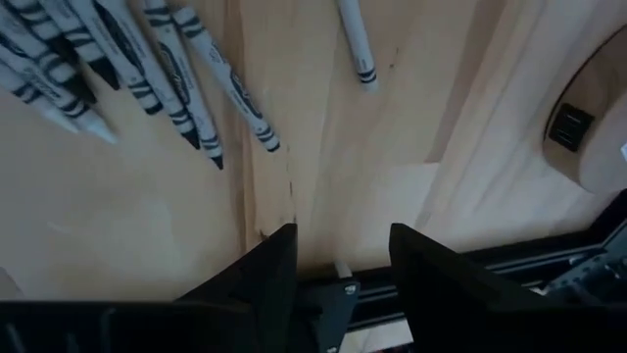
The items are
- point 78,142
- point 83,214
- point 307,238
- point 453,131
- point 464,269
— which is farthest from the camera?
point 307,238

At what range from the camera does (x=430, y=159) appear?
0.23 metres

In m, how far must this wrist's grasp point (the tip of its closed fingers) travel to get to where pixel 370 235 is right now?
0.16

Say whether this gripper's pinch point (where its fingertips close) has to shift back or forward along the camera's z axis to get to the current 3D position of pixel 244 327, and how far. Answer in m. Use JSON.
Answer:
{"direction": "back", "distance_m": 0.056}

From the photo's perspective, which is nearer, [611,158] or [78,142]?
[78,142]

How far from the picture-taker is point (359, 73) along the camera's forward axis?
0.549ft

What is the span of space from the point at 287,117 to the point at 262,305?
126mm

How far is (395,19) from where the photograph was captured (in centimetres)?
15.7

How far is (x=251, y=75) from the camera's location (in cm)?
15.5

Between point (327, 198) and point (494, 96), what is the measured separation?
12.8 centimetres

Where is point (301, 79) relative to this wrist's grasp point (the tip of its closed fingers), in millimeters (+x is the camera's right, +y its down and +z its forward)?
(-18, -69, 54)

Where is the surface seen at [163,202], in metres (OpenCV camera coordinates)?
(-0.090, 0.014, 0.186)

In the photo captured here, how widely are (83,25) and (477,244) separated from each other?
1.128ft

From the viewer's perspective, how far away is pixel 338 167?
206mm

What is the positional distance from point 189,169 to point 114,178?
0.126 feet

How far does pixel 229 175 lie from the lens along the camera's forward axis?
0.613 feet

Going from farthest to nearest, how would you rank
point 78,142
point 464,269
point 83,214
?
point 83,214 → point 78,142 → point 464,269

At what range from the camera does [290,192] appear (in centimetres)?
20.8

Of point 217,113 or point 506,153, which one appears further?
point 506,153

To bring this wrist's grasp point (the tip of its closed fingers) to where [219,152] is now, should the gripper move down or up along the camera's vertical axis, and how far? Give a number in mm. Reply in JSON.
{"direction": "up", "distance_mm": 32}

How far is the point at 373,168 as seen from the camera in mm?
215

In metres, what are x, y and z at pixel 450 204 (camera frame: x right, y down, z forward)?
(0.111, 0.022, 0.265)

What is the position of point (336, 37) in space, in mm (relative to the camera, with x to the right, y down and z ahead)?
(10, -68, 155)

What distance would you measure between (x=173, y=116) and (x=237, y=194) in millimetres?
64

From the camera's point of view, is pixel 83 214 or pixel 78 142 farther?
pixel 83 214

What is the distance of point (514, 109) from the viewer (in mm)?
218
